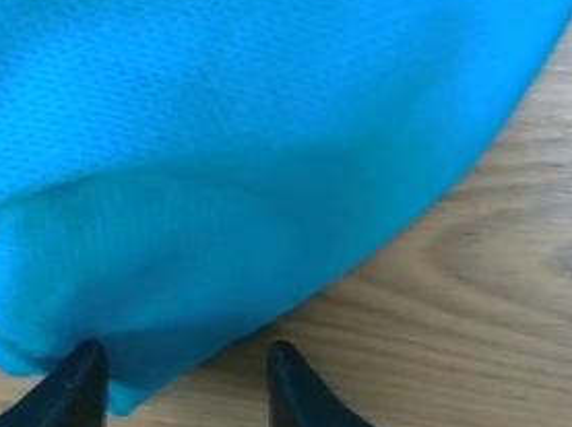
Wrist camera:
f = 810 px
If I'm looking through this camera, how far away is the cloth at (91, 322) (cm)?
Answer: It's roughly 13.4 cm from the lens.
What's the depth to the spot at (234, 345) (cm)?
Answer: Roughly 15.2 cm from the viewpoint.
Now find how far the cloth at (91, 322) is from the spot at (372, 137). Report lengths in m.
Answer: Close to 0.056 m.
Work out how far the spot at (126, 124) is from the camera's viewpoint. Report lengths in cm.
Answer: It's about 11.0 cm away.
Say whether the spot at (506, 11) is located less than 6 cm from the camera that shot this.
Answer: No.
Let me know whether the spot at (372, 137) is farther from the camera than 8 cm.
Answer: Yes.
